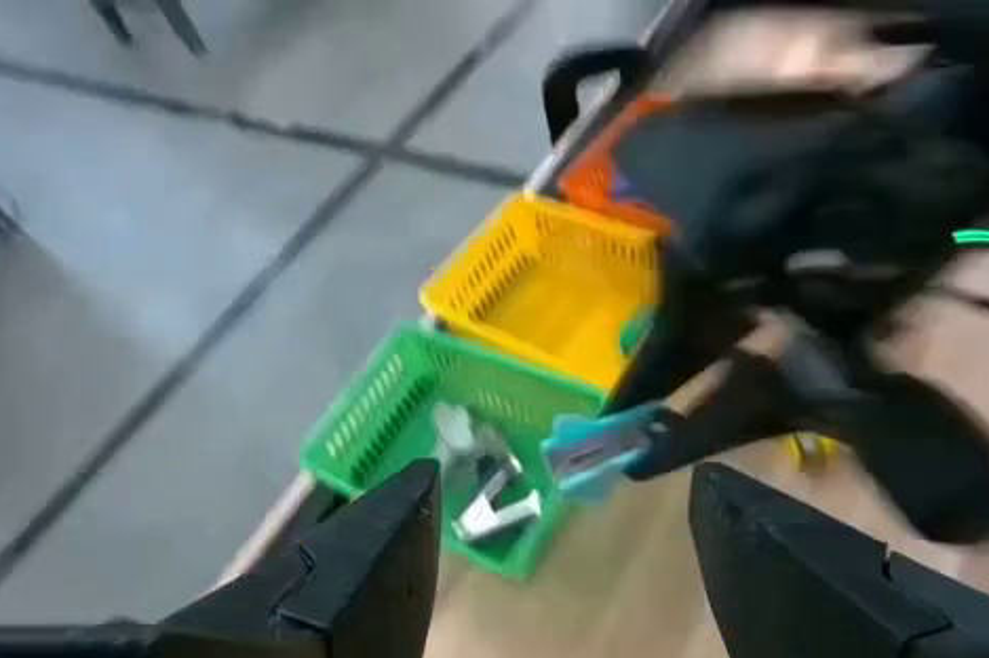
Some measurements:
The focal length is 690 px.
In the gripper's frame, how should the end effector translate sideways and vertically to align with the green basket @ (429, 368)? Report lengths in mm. Left 62 mm, down 86 mm
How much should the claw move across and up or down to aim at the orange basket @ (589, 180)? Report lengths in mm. Right 47 mm, up 27 mm
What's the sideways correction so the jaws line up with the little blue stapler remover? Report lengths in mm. Right 23 mm
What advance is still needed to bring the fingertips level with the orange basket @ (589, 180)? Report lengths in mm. 410 mm
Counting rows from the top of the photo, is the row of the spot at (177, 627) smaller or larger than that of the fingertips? Larger
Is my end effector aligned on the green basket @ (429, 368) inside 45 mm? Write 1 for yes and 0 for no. 0
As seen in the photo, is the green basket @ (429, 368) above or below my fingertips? Above
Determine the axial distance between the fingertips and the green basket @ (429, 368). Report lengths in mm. 327 mm
